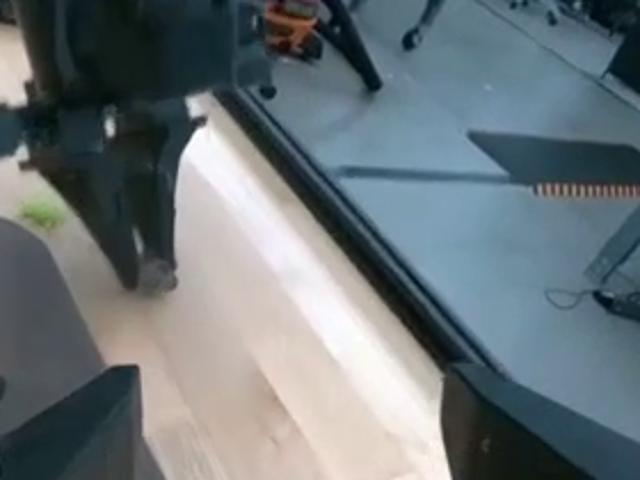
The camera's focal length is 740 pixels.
### Could you estimate how far the spot at pixel (126,339) is from the camera? Answer in a sentence.
The spot at pixel (126,339) sits 0.338 m from the camera.

### What's the distance to the spot at pixel (421,456) from the camera position? Answer in a sentence.
The camera sees the spot at pixel (421,456) at a depth of 0.364 m.

### For this image, determine the depth of the spot at pixel (618,421). Answer in a sentence.
The spot at pixel (618,421) appears at a camera distance of 2.126 m.

### Find the depth of the spot at pixel (387,334). Answer in a sentence.
The spot at pixel (387,334) has a depth from the camera of 0.432 m.

### Compute the norm of the vector from the spot at pixel (387,334) to the spot at pixel (126,339). Answer in a sentence.
The segment joining the spot at pixel (387,334) and the spot at pixel (126,339) has a length of 0.159 m.

### Say whether the spot at pixel (440,236) sits closer to the lens than the spot at pixel (606,129) does. (Y/N)
Y

### Quick one: depth of the spot at pixel (396,465)? Answer in a sentence.
The spot at pixel (396,465) has a depth from the camera of 0.352 m.

### Measure the straight-line distance from the spot at pixel (440,236) to the spot at pixel (421,456). Answer in a sentence.
Going straight from the spot at pixel (440,236) to the spot at pixel (421,456) covers 2.231 m.

